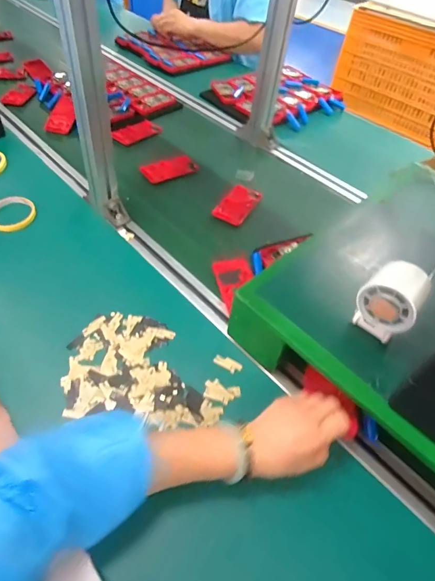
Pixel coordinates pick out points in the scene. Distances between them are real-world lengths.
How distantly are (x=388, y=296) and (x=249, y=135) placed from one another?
0.635 meters

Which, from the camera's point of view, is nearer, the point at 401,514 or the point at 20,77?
the point at 401,514

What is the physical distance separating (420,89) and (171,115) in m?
1.202

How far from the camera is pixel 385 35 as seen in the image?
5.081 feet

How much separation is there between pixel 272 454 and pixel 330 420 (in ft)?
0.234

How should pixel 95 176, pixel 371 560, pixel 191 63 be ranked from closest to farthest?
pixel 371 560 → pixel 95 176 → pixel 191 63

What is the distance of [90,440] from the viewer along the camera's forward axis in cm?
37.6

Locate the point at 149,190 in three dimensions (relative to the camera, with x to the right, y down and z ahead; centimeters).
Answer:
(-14.5, -21.1, 80.2)

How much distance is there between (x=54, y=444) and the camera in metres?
0.358

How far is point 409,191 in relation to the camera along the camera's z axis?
75.0 cm

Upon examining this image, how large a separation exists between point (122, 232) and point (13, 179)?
29.0cm

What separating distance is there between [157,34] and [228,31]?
0.849 ft

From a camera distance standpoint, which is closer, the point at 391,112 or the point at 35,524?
the point at 35,524

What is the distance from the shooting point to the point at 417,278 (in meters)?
0.449

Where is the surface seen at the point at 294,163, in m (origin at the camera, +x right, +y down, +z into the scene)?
(0.177, -0.297, 0.902)

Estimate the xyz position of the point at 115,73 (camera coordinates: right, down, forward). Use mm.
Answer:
(-288, -614, 1053)

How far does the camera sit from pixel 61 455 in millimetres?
356

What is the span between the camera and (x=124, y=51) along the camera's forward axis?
1.181 m

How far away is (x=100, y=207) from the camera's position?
2.267 ft

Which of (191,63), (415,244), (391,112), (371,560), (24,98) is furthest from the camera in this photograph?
(391,112)

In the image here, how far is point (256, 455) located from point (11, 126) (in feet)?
2.713

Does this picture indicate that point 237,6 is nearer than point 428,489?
No

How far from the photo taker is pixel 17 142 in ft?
2.657
